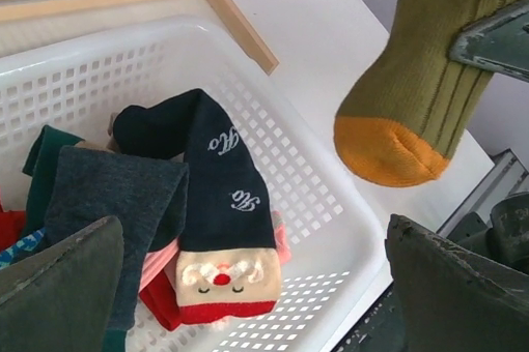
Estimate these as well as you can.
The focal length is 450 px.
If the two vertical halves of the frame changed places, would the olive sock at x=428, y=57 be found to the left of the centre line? yes
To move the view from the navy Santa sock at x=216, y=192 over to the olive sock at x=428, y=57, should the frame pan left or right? right
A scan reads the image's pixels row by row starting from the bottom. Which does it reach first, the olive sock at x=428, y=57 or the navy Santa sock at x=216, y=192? the navy Santa sock
